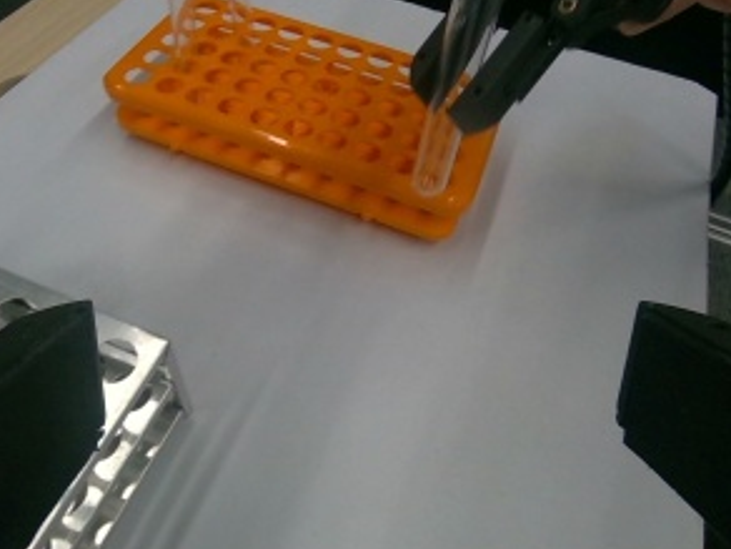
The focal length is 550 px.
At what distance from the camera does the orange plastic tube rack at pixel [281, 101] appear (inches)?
14 in.

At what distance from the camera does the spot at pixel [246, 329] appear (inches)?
12 in.

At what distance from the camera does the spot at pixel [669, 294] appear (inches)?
14 in.

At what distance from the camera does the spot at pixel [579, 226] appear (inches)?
15 in.

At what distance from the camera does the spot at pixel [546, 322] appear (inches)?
13 in.

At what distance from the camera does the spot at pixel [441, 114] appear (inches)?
8 in.

